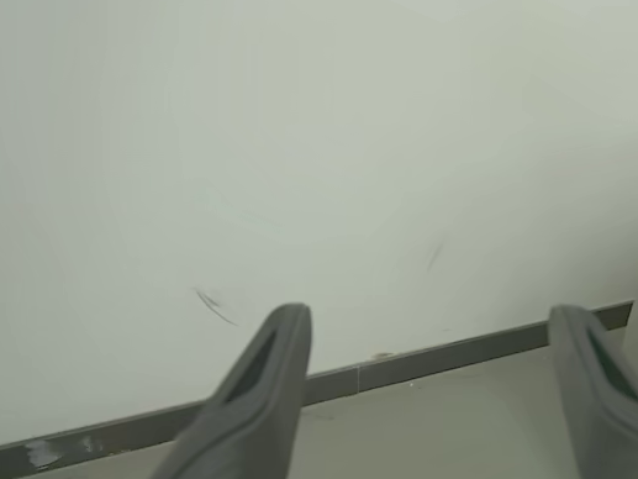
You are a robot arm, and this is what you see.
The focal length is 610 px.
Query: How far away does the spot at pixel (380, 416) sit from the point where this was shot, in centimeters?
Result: around 74.6 cm
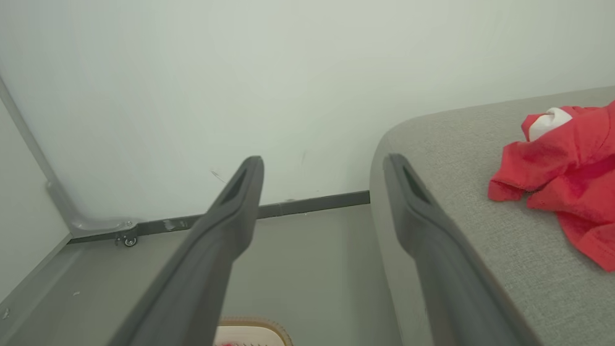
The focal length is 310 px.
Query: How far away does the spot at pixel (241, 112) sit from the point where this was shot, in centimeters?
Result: around 81.0 cm
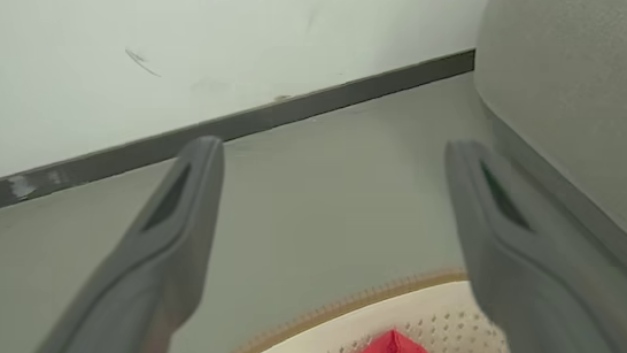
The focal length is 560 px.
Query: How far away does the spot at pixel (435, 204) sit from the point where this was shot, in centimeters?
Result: around 76.8 cm
